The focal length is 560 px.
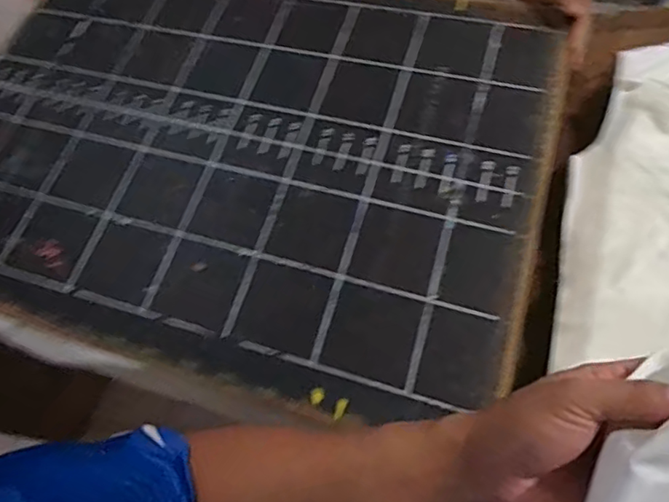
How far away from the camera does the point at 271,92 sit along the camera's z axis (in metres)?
0.740

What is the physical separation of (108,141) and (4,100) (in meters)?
0.193

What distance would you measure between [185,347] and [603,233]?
56.7cm

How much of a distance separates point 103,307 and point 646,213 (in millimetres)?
701

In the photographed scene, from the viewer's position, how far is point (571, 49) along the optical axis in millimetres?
733

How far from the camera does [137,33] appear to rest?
80.3 cm

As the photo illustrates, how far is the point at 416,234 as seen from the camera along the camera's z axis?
0.637 meters

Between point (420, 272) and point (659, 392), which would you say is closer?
point (659, 392)

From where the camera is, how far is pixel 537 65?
28.31 inches

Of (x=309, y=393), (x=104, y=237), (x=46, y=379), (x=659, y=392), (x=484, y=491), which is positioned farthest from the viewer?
(x=46, y=379)

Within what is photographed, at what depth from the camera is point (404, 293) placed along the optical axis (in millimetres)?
613

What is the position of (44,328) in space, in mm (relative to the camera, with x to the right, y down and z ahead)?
(-322, 85, 623)

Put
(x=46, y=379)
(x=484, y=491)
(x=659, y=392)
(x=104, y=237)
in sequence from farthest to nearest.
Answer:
(x=46, y=379)
(x=104, y=237)
(x=484, y=491)
(x=659, y=392)

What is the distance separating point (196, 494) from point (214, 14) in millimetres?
667

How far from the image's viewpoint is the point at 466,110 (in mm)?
700

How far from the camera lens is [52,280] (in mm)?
646

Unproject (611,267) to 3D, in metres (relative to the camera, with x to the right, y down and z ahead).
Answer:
(0.362, 0.021, 0.754)

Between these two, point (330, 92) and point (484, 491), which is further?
point (330, 92)

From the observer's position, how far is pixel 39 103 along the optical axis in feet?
2.531

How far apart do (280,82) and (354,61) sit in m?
0.104

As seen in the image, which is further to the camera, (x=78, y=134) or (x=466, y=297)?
(x=78, y=134)

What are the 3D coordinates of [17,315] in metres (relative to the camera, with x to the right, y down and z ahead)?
(-0.352, 0.070, 0.621)

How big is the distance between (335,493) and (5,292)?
1.644ft
